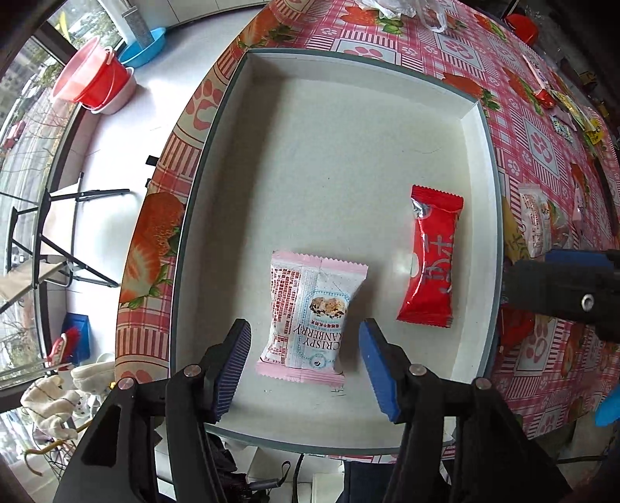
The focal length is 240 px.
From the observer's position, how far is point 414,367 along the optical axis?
0.242 ft

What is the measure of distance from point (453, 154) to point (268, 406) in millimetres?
238

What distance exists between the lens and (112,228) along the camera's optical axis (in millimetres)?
719

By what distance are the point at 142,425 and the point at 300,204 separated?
0.472 ft

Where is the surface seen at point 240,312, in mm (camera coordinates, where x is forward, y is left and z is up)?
(148, 41, -31)

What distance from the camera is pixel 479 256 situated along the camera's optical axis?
13.9 cm

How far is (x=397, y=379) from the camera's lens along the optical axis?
0.070 metres

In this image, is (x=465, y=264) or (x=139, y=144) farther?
(x=139, y=144)

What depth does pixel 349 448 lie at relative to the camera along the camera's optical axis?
11.3 cm

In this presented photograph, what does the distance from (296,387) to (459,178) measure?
0.641 feet

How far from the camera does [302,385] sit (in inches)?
5.64

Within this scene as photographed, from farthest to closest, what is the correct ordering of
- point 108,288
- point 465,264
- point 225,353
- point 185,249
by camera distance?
point 108,288
point 465,264
point 185,249
point 225,353

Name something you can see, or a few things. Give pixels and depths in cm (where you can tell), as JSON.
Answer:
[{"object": "red snack pack", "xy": [432, 257], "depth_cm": 13.1}, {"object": "pink-and-white cranberry snack pack", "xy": [308, 315], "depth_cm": 12.7}, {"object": "folding chair", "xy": [50, 240]}, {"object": "shallow white box", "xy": [481, 248], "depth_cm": 13.7}]

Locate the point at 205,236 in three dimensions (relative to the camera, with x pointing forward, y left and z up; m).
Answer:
(0.142, 0.063, 0.017)

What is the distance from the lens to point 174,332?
12.0cm

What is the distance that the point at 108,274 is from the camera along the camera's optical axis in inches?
27.96

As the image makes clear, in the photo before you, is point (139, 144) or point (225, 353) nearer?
point (225, 353)

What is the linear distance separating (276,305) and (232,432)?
89 mm
